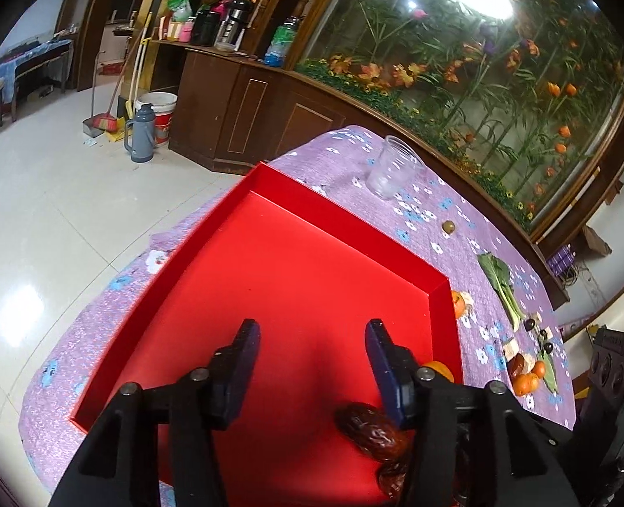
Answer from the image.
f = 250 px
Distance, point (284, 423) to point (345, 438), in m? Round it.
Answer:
About 0.04 m apart.
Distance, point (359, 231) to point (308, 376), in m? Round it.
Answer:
About 0.14 m apart.
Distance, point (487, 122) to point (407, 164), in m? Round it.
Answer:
About 1.19 m apart.
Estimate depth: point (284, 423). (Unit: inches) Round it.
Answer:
Looks like 5 in.
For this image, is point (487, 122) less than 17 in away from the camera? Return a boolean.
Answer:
False
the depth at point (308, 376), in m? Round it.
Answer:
0.15 m.
